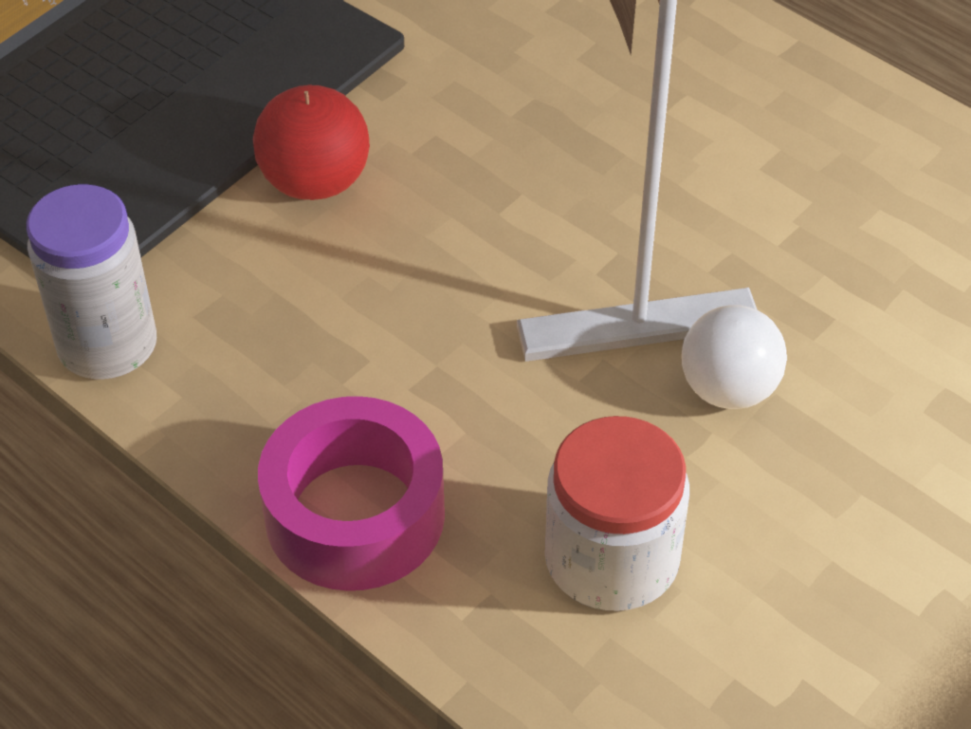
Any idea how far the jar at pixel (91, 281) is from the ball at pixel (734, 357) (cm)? approximately 40.1 cm
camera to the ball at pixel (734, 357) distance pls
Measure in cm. approximately 116.7 cm
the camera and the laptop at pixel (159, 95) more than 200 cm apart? no
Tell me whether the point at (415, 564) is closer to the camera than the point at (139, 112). yes
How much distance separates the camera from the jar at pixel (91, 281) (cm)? approximately 115.4 cm
